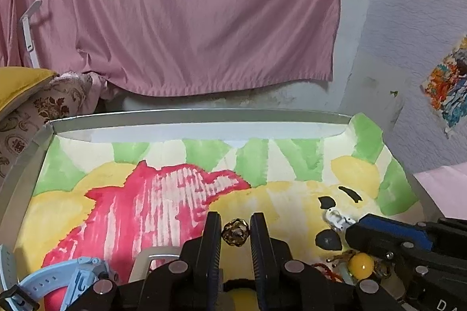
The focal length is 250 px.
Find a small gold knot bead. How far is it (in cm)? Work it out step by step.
Location: (236, 232)
Opposite edges: (227, 223), (245, 241)
Size in pixels = sqrt((245 - 227)**2 + (241 - 223)**2) = 25 px
Physical size ~ 1.3 cm
Distance = focal length * physical size / size in pixels = 250 * 1.3 / 25 = 13.0 cm
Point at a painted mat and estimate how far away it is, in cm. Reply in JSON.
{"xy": [167, 192], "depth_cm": 18.9}
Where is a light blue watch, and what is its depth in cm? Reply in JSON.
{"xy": [51, 283], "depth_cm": 9.8}
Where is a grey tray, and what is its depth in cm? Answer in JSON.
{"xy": [199, 117], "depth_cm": 24.2}
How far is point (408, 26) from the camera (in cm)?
83.6
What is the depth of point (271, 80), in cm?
124.1
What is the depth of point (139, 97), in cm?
117.2
